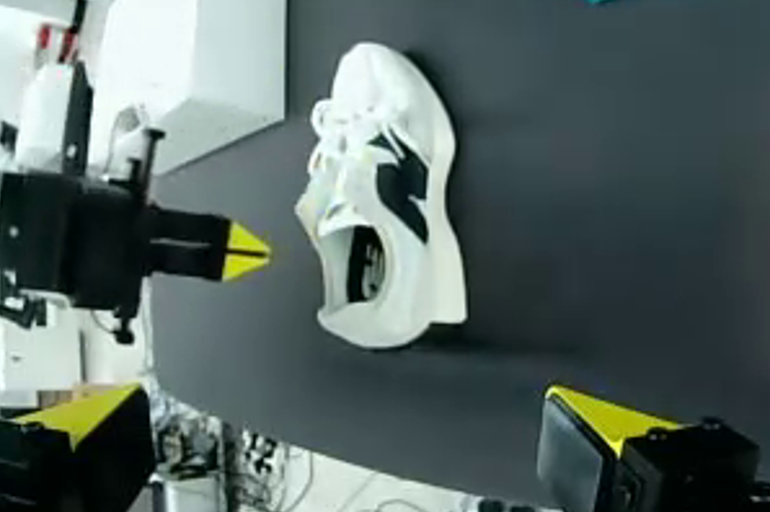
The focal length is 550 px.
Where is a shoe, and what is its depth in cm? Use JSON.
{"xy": [386, 200], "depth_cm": 44.1}
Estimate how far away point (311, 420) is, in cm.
59.2
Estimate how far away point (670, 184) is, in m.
0.345
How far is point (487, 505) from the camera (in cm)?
105.3
